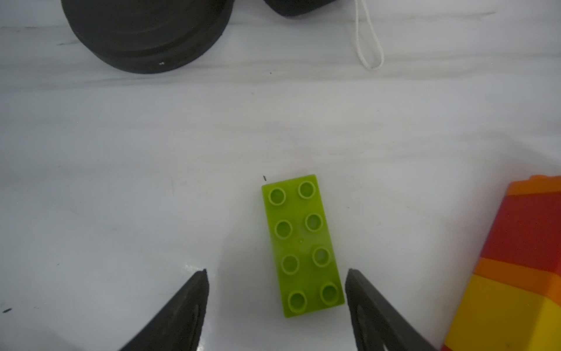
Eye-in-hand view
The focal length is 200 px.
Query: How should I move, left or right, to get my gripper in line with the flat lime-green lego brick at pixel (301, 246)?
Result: To reach the flat lime-green lego brick at pixel (301, 246), the hand has to go right.
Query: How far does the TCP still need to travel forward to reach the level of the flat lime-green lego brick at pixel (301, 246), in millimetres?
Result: The approach depth from the fingertips to the flat lime-green lego brick at pixel (301, 246) is about 13 mm.
